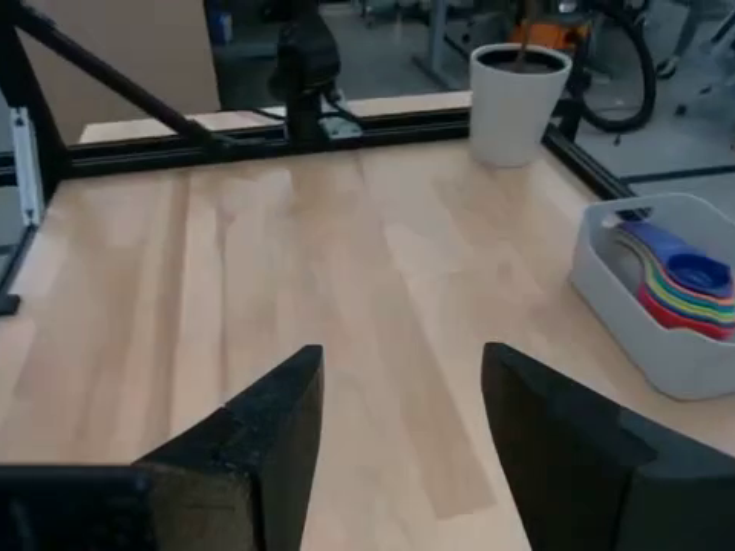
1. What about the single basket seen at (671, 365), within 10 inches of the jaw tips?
No.
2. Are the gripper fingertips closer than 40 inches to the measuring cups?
Yes.
